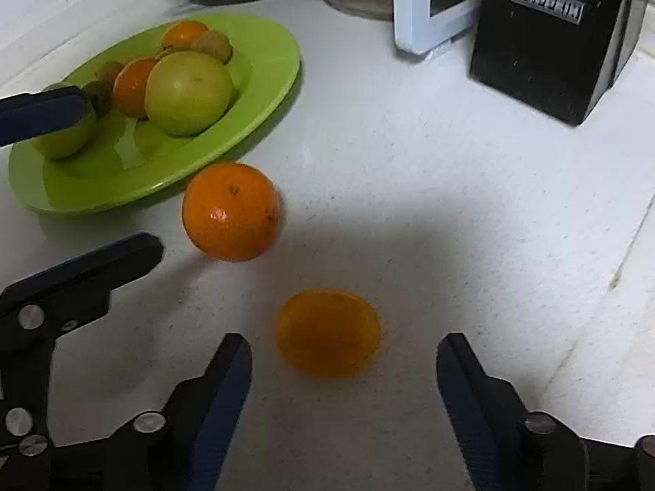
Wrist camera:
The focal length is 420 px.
Operator: 0.7 in: is the small orange located at x=229, y=204 wider than that?
Robot: Yep.
Operator: From the camera's point of view, which is nearer: the smaller orange located at x=128, y=94 or the small orange located at x=229, y=204?
Robot: Between the smaller orange located at x=128, y=94 and the small orange located at x=229, y=204, the one more in the foreground is the small orange.
